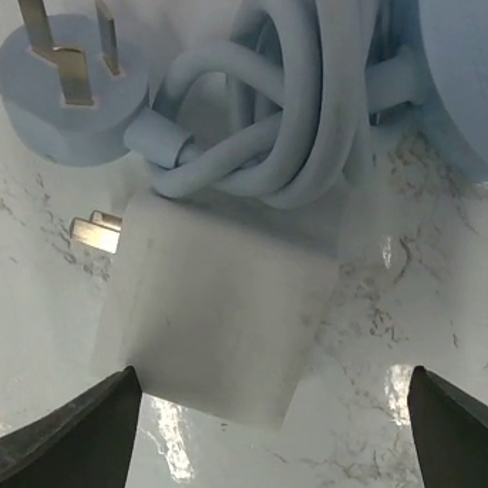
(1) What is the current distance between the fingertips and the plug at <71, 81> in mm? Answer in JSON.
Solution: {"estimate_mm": 89}
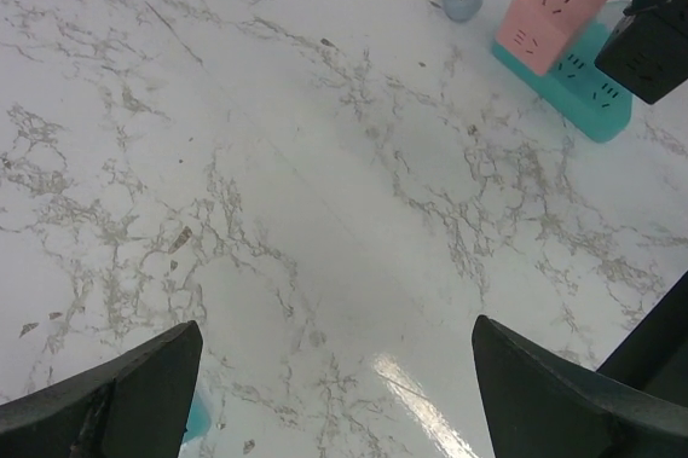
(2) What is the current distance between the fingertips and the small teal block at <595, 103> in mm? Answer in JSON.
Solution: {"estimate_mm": 410}
